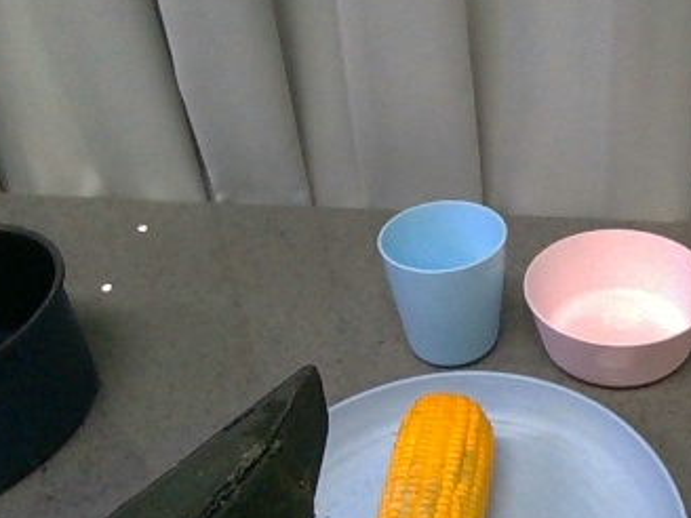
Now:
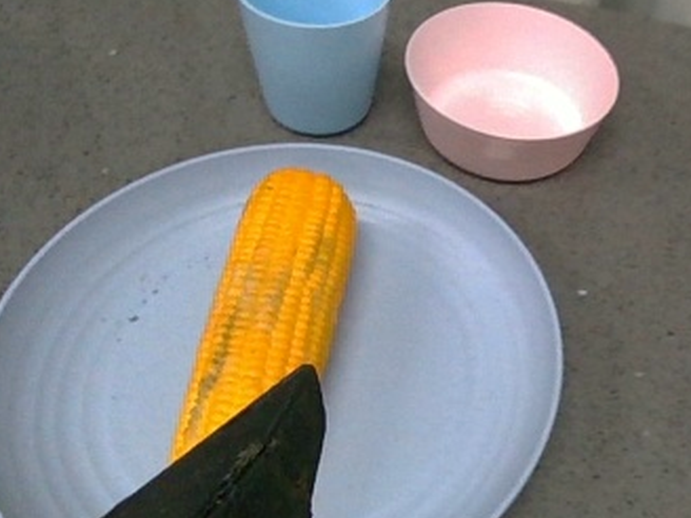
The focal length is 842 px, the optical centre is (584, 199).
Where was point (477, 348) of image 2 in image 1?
out of view
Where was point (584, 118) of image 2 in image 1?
[688, 321]
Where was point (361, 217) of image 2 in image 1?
[498, 433]
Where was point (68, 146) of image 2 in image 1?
[251, 400]
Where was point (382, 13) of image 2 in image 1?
[500, 253]
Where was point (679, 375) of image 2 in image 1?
out of view
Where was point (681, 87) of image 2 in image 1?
out of view
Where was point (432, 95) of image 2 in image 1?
[551, 318]
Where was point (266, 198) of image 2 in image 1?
[416, 422]
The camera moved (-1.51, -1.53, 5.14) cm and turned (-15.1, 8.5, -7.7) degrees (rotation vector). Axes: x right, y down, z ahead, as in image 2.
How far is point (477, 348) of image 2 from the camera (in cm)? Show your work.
Same point in image 1: out of view, so can't triangulate
Estimated depth ~ 38.2 cm
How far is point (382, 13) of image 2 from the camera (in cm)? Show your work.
Same point in image 1: (500, 253)
Lens distortion: small
With the camera's turn undone = (500, 253) rotated by (15.1, -8.5, 7.7) degrees = (376, 6)
Parallax in y = 6 - 13 = -7 px, too small to triangulate
Estimated depth ~ 42.3 cm
